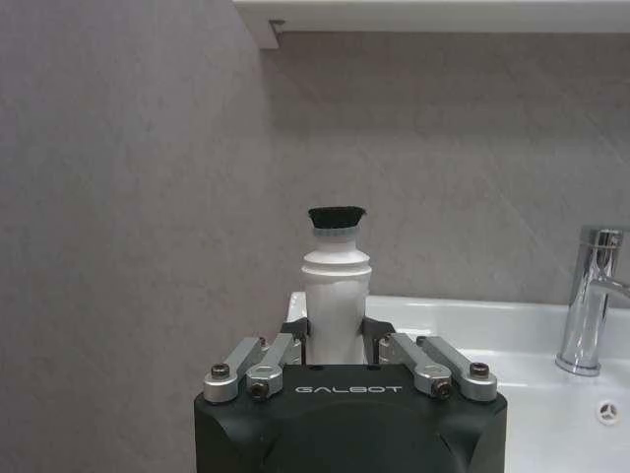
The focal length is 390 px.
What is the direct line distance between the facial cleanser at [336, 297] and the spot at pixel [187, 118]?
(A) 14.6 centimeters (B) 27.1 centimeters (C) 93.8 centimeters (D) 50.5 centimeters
D
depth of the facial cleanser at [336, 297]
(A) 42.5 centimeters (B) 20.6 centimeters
B
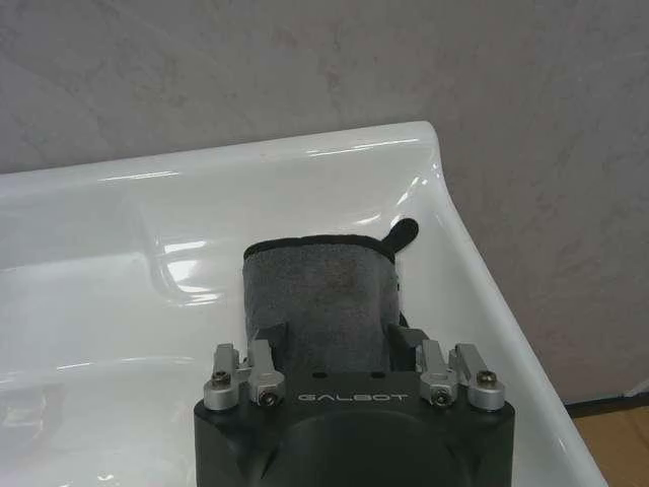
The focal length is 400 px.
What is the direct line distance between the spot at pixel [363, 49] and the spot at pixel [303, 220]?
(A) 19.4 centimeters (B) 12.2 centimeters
B
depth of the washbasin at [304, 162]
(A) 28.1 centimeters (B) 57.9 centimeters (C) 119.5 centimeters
A
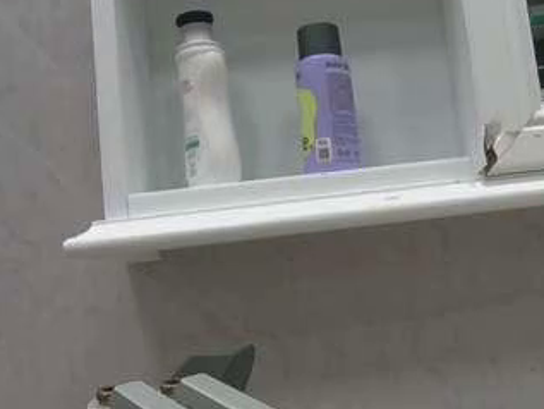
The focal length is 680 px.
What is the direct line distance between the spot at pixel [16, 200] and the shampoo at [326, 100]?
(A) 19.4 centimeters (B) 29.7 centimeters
B
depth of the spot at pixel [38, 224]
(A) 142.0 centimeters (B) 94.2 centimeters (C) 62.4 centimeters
C
